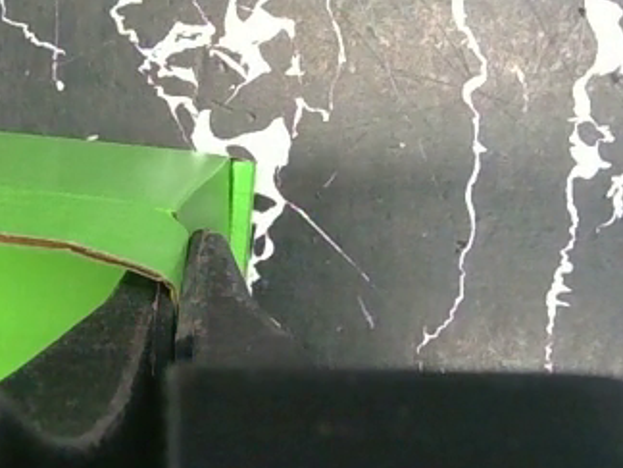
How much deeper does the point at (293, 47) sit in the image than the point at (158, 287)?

Something like 11.4 cm.

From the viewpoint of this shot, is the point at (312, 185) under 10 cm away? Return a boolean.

false

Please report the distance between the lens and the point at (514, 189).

Close to 23.4 cm.

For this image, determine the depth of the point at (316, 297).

That's 23.8 cm.

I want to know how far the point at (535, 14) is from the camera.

Roughly 22.8 cm from the viewpoint.

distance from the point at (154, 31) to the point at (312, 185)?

About 6.2 cm apart.

